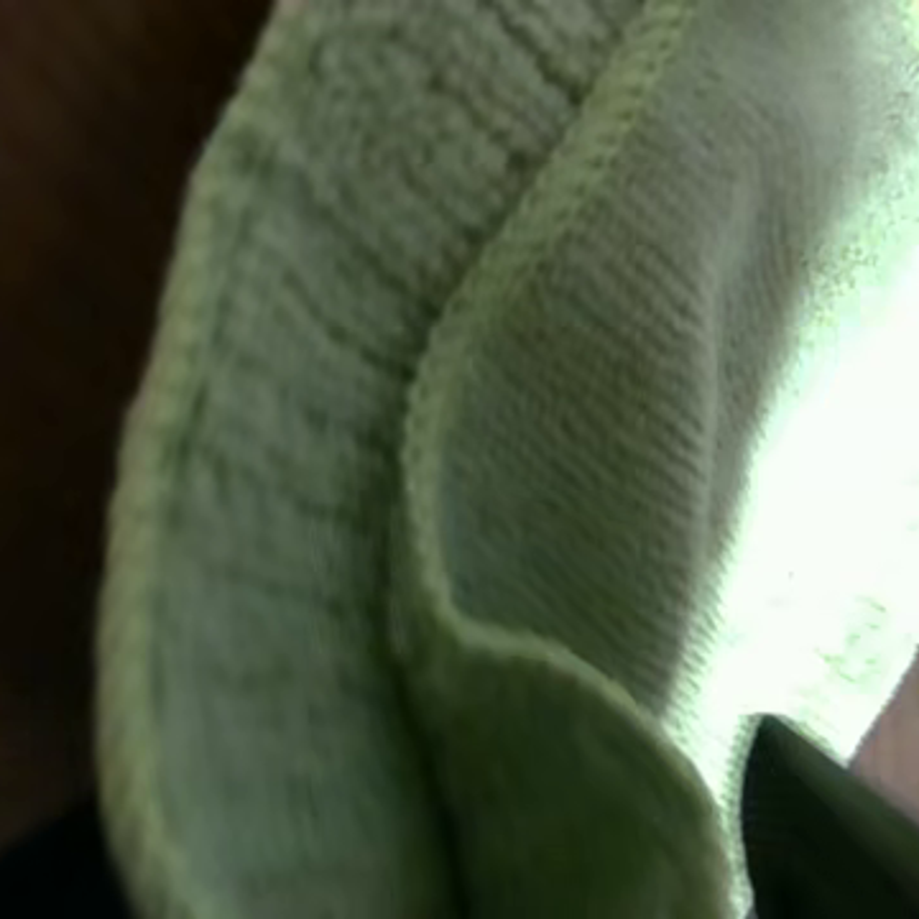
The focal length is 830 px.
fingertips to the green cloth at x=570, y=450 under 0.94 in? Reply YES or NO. NO
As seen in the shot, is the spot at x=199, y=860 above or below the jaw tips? below
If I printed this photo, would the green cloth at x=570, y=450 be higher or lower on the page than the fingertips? higher
